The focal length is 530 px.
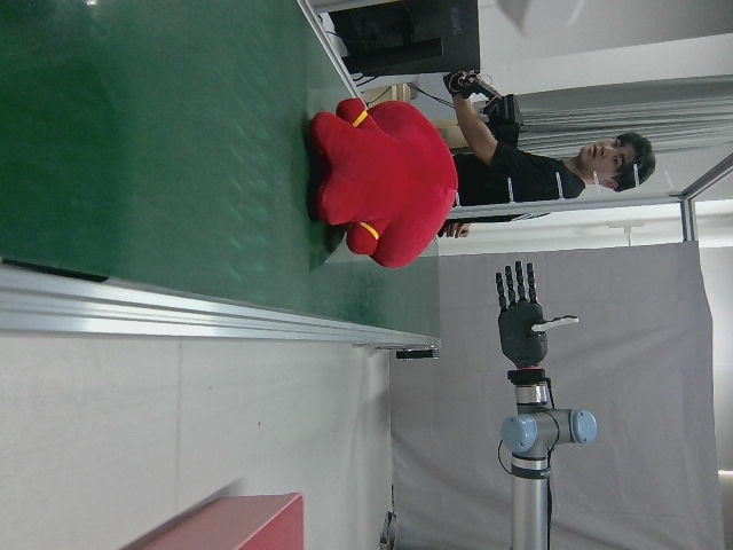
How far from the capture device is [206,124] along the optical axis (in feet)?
0.882

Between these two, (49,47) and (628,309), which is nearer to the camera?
(49,47)

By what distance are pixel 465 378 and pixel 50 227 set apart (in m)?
1.584

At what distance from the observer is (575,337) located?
1.593 metres

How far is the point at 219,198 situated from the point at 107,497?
343 mm

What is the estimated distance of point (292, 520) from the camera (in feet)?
2.145

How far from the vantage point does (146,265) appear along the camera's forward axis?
21.7cm

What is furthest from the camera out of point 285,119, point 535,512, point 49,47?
point 535,512

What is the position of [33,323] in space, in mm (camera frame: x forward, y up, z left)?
(168, -16, 107)

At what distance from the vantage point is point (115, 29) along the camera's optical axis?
0.203m

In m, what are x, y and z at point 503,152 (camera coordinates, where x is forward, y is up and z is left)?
(1.861, 0.430, -0.473)

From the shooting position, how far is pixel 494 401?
1.637 metres

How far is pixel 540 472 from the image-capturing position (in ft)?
3.667

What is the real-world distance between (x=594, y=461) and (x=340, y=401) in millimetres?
850

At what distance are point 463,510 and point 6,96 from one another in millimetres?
1727

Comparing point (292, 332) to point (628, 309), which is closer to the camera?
point (292, 332)

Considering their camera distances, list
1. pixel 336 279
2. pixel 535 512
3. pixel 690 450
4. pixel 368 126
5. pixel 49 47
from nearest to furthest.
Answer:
pixel 49 47 → pixel 368 126 → pixel 336 279 → pixel 535 512 → pixel 690 450

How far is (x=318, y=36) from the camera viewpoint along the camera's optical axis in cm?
47.5

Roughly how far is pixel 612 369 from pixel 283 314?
144.6 centimetres

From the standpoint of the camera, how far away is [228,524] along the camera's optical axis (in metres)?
0.556

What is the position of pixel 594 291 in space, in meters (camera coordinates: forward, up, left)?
(1.594, -0.050, -0.682)

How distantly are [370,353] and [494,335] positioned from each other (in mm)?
424
